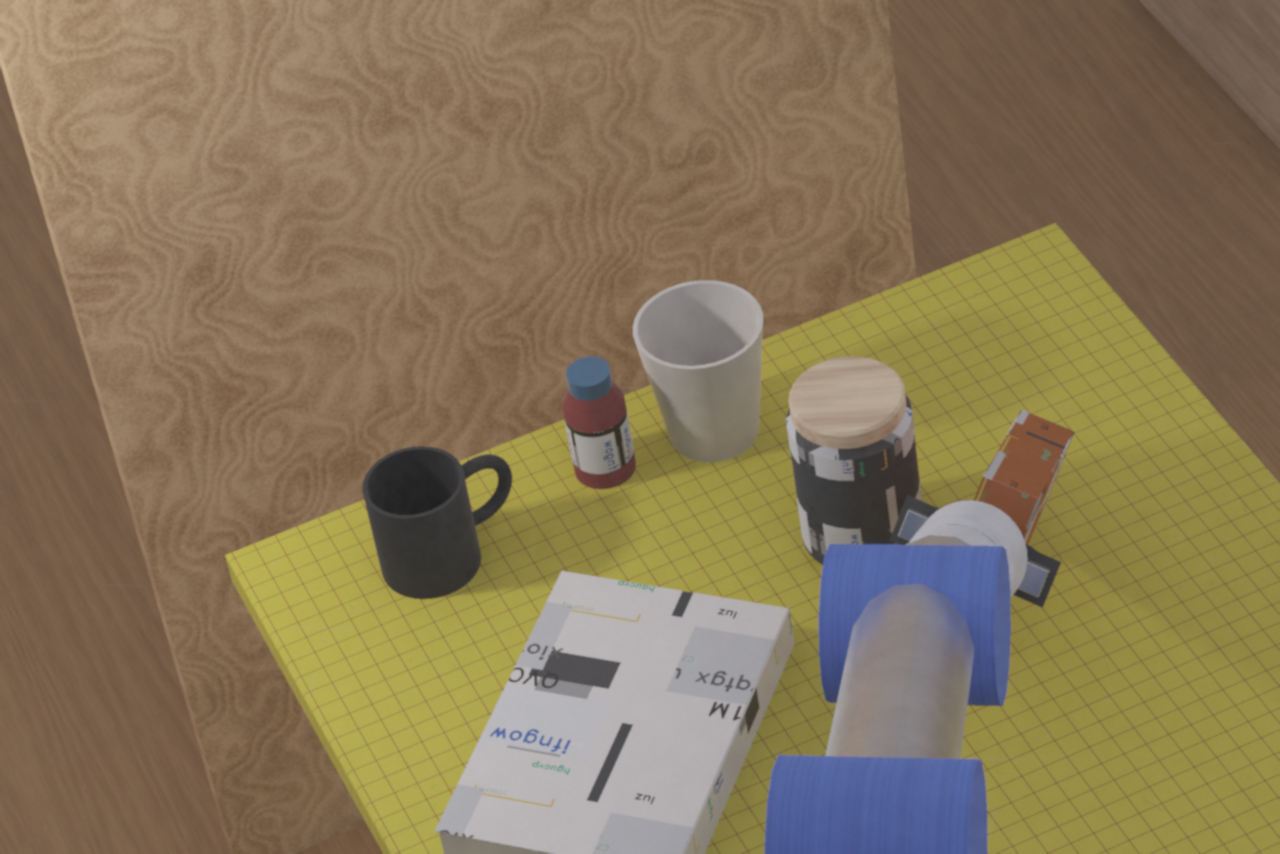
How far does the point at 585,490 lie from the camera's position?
2911mm

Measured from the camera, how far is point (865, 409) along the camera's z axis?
2.74 meters

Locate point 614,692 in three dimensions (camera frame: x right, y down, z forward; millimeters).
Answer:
(-16, 171, 2723)

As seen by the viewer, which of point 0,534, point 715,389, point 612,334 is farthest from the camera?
point 0,534

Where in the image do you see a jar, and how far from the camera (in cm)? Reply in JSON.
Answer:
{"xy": [851, 452], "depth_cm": 273.9}

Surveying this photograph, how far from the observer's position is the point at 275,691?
3.43 m

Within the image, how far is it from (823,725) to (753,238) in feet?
2.33

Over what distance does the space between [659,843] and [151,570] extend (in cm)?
78.6

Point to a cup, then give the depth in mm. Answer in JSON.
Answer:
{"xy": [704, 366], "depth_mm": 2838}

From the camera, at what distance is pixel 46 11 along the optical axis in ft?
9.63

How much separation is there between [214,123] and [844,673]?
89.2 centimetres

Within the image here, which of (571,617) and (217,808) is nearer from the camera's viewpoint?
(571,617)

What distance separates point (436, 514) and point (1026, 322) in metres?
0.46

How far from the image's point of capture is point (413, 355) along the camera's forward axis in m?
3.27

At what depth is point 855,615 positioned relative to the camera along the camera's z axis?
2.44 m

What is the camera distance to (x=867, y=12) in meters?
3.25

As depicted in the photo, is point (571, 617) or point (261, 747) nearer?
point (571, 617)

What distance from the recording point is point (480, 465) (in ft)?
9.34

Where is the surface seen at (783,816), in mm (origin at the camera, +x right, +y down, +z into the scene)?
(72, 194, 2112)
